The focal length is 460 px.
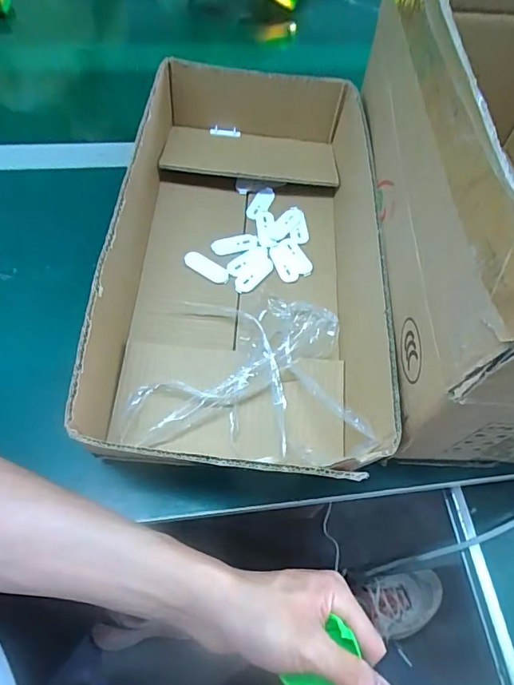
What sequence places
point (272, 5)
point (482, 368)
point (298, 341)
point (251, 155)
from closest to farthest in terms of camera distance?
point (482, 368) < point (298, 341) < point (251, 155) < point (272, 5)

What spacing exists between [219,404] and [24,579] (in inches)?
7.05

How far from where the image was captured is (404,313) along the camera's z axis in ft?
1.07

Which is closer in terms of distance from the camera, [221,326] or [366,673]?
[366,673]

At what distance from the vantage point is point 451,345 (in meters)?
0.25

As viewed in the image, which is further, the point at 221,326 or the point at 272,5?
the point at 272,5

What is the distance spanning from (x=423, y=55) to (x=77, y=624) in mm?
619

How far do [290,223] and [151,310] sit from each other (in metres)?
0.19

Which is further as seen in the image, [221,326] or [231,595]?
[221,326]

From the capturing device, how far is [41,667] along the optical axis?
0.48m

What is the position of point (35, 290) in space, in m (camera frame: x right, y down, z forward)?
(-0.224, -0.053, 0.462)

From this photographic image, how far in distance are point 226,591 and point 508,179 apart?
27.7 centimetres

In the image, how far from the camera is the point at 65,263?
1.554 ft

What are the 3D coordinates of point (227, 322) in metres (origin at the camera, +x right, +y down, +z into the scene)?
(-0.028, -0.019, 0.441)

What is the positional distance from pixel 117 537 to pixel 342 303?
496 mm

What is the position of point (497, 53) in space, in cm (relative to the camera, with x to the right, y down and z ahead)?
(25.6, -30.8, 48.6)

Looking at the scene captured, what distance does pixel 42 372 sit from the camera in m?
0.44

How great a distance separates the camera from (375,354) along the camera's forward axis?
71.4cm

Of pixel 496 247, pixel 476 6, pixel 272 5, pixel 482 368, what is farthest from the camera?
pixel 272 5

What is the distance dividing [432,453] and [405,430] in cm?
5.3

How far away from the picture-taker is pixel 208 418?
1.264 feet

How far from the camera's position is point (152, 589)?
295 millimetres

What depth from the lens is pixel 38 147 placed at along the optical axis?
546 mm
